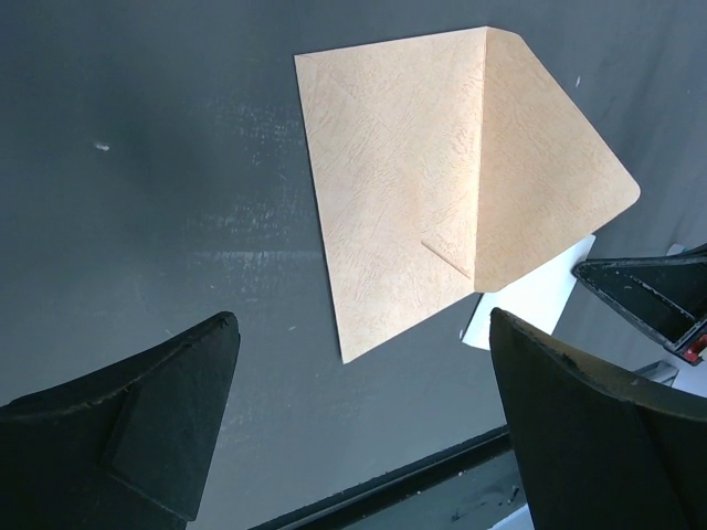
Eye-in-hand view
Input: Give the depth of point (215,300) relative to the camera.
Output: 19.4cm
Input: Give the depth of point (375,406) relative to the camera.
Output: 29.1cm
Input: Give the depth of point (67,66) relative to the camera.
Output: 13.4cm
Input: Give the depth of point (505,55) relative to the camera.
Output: 22.2cm
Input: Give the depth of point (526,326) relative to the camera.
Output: 12.4cm
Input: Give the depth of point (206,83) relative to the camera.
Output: 15.8cm
